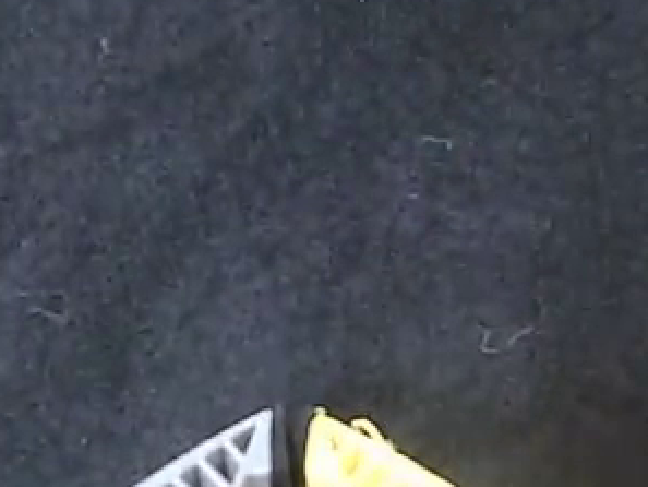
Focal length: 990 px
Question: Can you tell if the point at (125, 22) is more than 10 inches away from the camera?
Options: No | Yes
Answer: No

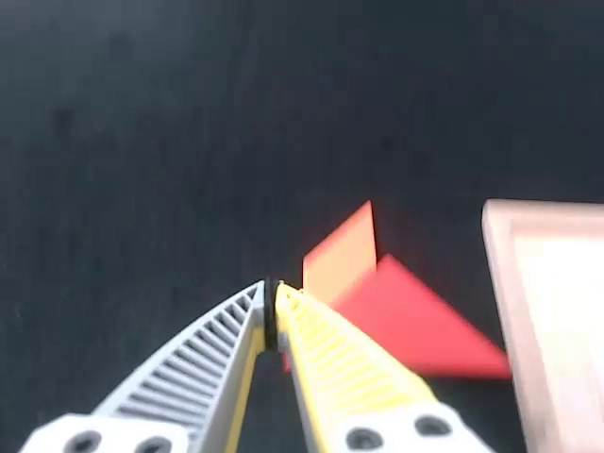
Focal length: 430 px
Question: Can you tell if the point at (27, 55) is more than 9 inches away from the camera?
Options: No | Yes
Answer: Yes

